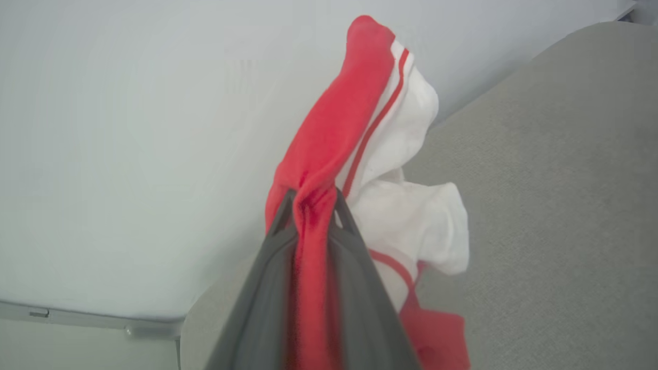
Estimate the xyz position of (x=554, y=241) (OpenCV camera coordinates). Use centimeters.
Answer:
(31.2, 7.9, 35.5)

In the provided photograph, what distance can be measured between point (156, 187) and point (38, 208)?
0.19 m

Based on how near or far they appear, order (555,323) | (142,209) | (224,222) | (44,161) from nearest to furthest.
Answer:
(555,323) → (44,161) → (142,209) → (224,222)

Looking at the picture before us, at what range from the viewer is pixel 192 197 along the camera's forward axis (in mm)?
538

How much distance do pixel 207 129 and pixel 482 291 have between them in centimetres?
48.9

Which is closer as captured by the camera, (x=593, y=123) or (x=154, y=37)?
(x=154, y=37)

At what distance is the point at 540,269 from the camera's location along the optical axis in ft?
1.13

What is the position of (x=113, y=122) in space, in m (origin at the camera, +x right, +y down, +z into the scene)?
(-0.326, -0.095, 0.374)

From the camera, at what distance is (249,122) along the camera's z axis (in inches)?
18.31

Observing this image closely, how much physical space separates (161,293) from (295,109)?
0.59 metres

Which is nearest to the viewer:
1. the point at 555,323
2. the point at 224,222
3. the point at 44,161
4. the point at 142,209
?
the point at 555,323

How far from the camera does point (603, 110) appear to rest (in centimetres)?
44.6

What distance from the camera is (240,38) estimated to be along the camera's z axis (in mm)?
365

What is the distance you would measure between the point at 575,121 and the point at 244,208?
0.69 meters

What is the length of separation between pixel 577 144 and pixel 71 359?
1.07 m

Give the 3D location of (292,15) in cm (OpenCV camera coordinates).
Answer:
(-5.4, -25.1, 37.0)

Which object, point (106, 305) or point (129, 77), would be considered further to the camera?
point (106, 305)

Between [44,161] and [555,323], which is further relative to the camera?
[44,161]

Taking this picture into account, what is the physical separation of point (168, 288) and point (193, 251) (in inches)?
4.66

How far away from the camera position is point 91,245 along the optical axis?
1.703 ft

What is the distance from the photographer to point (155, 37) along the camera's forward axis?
1.062 ft

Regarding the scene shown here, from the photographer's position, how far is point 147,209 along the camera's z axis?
513 millimetres

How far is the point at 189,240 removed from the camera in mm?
626
